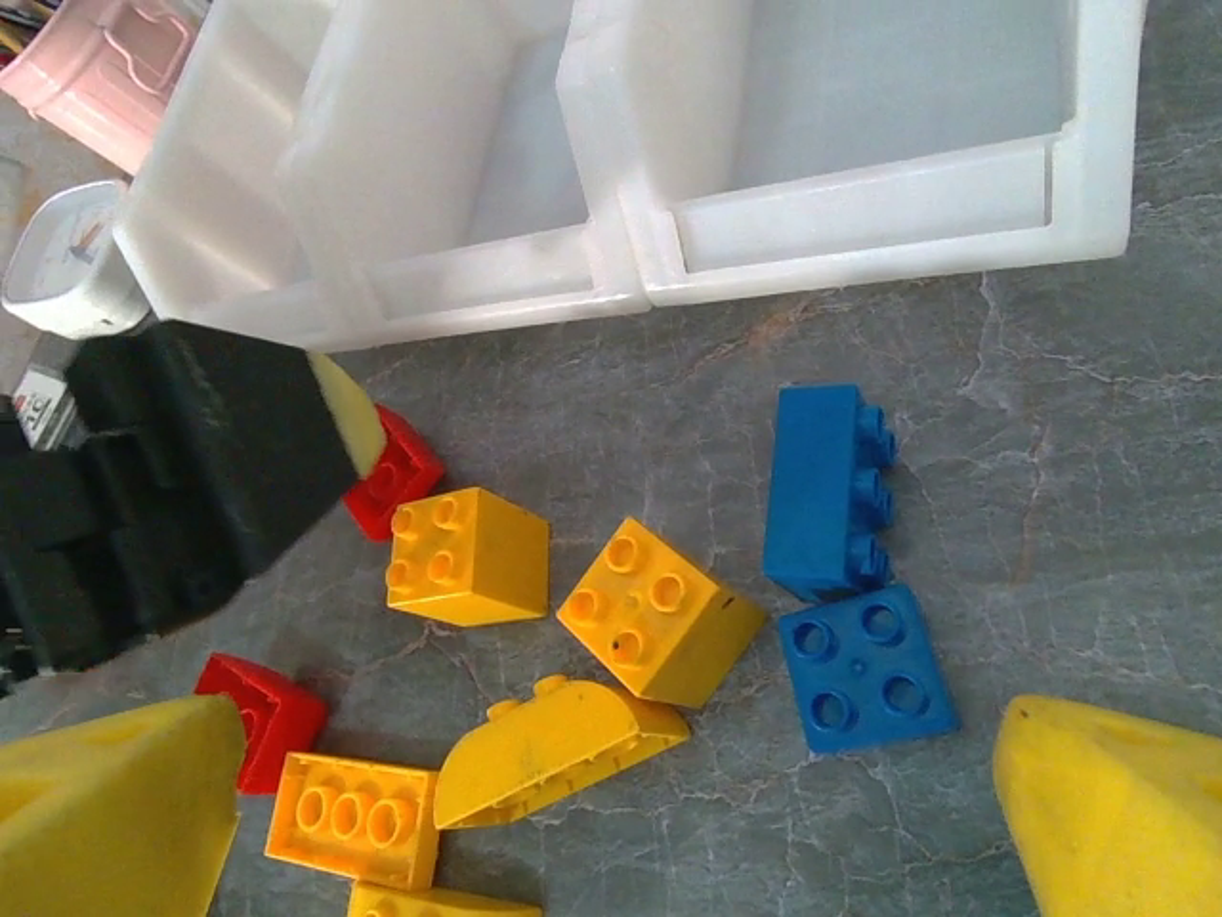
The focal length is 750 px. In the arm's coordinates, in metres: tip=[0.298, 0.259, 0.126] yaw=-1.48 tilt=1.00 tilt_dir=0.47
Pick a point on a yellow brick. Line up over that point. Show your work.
Yellow brick: pixel (468, 554)
Spot straight below the gripper: (847, 767)
Error right in the picture ≈ -0.088 m
Error up in the picture ≈ 0.056 m
Picture right, in the arm's axes = (cos(yaw), sin(yaw)) = (cos(-1.48), sin(-1.48)) = (0.091, -0.996)
Picture up, in the arm's axes = (-sin(yaw), cos(yaw)) = (0.996, 0.091)
Move = error right * picture right + error up * picture up = -0.088 * (0.091, -0.996) + 0.056 * (0.996, 0.091) = (0.048, 0.093) m
New position = tip + move = (0.298, 0.259) + (0.048, 0.093) = (0.346, 0.352) m
Length of the move = sqrt(0.048^2 + 0.093^2) = 0.105 m
Already lined up (within 0.02 m)? 0.105 >= 0.02, so no
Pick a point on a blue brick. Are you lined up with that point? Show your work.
Blue brick: pixel (860, 654)
Spot straight below the gripper: (847, 767)
Error right in the picture ≈ 0.011 m
Error up in the picture ≈ 0.023 m
Picture right, in the arm's axes = (cos(yaw), sin(yaw)) = (cos(-1.48), sin(-1.48)) = (0.091, -0.996)
Picture up, in the arm's axes = (-sin(yaw), cos(yaw)) = (0.996, 0.091)
Move = error right * picture right + error up * picture up = 0.011 * (0.091, -0.996) + 0.023 * (0.996, 0.091) = (0.024, -0.009) m
New position = tip + move = (0.298, 0.259) + (0.024, -0.009) = (0.322, 0.250) m
Length of the move = sqrt(0.024^2 + (-0.009)^2) = 0.026 m
Lined up (within 0.02 m)? 0.026 >= 0.02, so no
